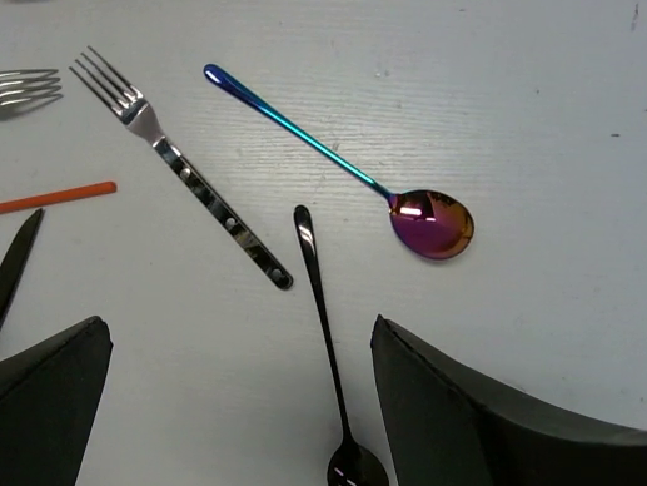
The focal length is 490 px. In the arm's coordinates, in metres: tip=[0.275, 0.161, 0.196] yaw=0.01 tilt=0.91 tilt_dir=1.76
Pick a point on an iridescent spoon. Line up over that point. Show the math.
Iridescent spoon: pixel (431, 222)
Where the gripper would land: (312, 300)
Gap right in the picture: about 0.071 m
Gap up in the picture: about 0.048 m
Picture right, in the arm's axes = (cos(yaw), sin(yaw)) = (cos(0.01), sin(0.01)) = (1.000, 0.010)
Picture up, in the arm's axes = (-sin(yaw), cos(yaw)) = (-0.010, 1.000)
Move = gap right * picture right + gap up * picture up = 0.071 * (1.000, 0.010) + 0.048 * (-0.010, 1.000) = (0.071, 0.049) m
New position = tip + move = (0.275, 0.161) + (0.071, 0.049) = (0.346, 0.210) m
Distance to move = sqrt(0.071^2 + 0.049^2) = 0.086 m
Lined up already (within 0.02 m)? 0.086 >= 0.02, so no
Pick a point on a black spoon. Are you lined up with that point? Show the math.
Black spoon: pixel (358, 485)
Where the gripper would land: (312, 300)
Gap right in the picture: about 0.031 m
Gap up in the picture: about -0.121 m
Picture right, in the arm's axes = (cos(yaw), sin(yaw)) = (cos(0.01), sin(0.01)) = (1.000, 0.010)
Picture up, in the arm's axes = (-sin(yaw), cos(yaw)) = (-0.010, 1.000)
Move = gap right * picture right + gap up * picture up = 0.031 * (1.000, 0.010) + (-0.121) * (-0.010, 1.000) = (0.032, -0.121) m
New position = tip + move = (0.275, 0.161) + (0.032, -0.121) = (0.307, 0.040) m
Distance to move = sqrt(0.032^2 + (-0.121)^2) = 0.125 m
Lined up (within 0.02 m)? 0.125 >= 0.02, so no
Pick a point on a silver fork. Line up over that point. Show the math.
Silver fork: pixel (125, 100)
Where the gripper would land: (312, 300)
Gap right in the picture: about -0.136 m
Gap up in the picture: about 0.140 m
Picture right, in the arm's axes = (cos(yaw), sin(yaw)) = (cos(0.01), sin(0.01)) = (1.000, 0.010)
Picture up, in the arm's axes = (-sin(yaw), cos(yaw)) = (-0.010, 1.000)
Move = gap right * picture right + gap up * picture up = -0.136 * (1.000, 0.010) + 0.140 * (-0.010, 1.000) = (-0.137, 0.139) m
New position = tip + move = (0.275, 0.161) + (-0.137, 0.139) = (0.138, 0.300) m
Distance to move = sqrt((-0.137)^2 + 0.139^2) = 0.195 m
Lined up already (within 0.02 m)? 0.195 >= 0.02, so no
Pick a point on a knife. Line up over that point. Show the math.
Knife: pixel (8, 276)
Where the gripper would land: (312, 300)
Gap right in the picture: about -0.234 m
Gap up in the picture: about 0.013 m
Picture right, in the arm's axes = (cos(yaw), sin(yaw)) = (cos(0.01), sin(0.01)) = (1.000, 0.010)
Picture up, in the arm's axes = (-sin(yaw), cos(yaw)) = (-0.010, 1.000)
Move = gap right * picture right + gap up * picture up = -0.234 * (1.000, 0.010) + 0.013 * (-0.010, 1.000) = (-0.234, 0.011) m
New position = tip + move = (0.275, 0.161) + (-0.234, 0.011) = (0.041, 0.172) m
Distance to move = sqrt((-0.234)^2 + 0.011^2) = 0.234 m
Lined up already (within 0.02 m)? 0.234 >= 0.02, so no
